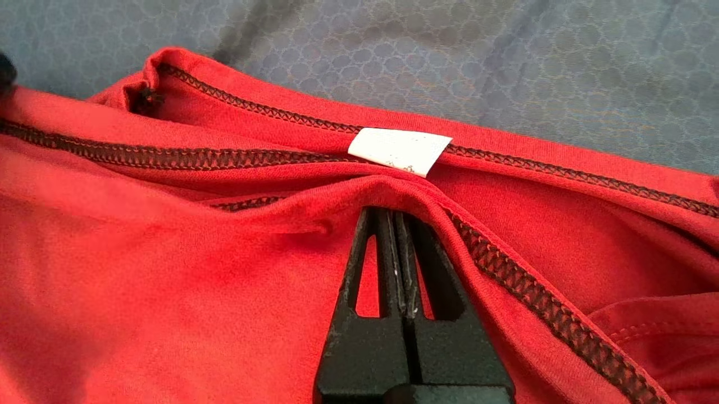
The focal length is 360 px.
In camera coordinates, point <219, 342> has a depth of 13 centimeters.
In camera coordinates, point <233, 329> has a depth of 13 centimeters.
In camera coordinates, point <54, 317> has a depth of 13 centimeters.
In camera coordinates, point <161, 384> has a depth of 13 centimeters.
